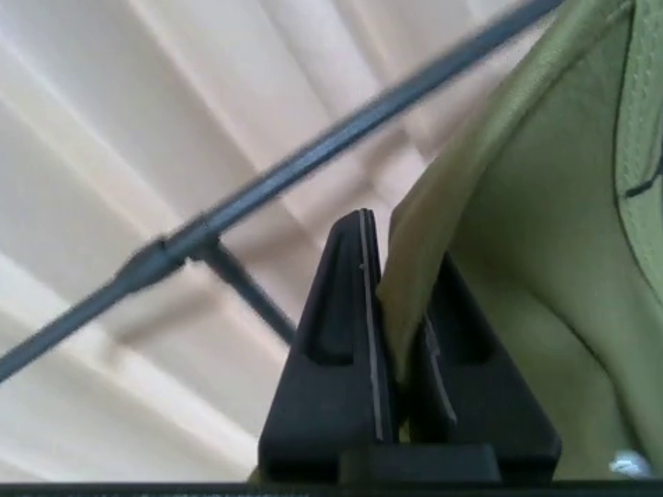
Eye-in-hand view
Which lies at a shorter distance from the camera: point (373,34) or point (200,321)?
Point (373,34), by the look of it.
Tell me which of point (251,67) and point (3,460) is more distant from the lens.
Point (3,460) is further.
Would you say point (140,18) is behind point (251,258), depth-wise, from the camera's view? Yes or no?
no
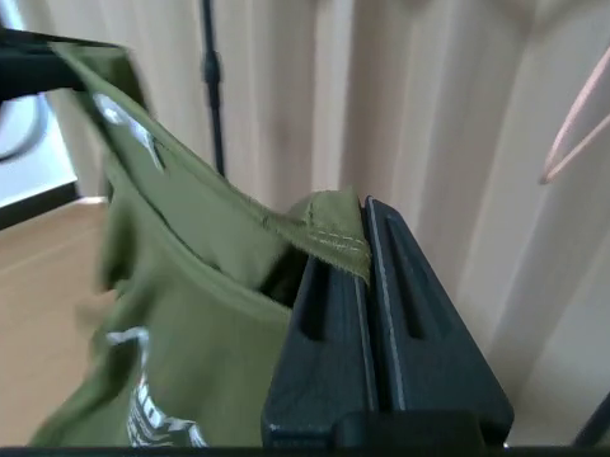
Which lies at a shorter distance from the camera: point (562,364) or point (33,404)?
Point (562,364), by the look of it.
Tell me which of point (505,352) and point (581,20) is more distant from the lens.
Point (505,352) is further.
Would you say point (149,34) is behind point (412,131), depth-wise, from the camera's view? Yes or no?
yes
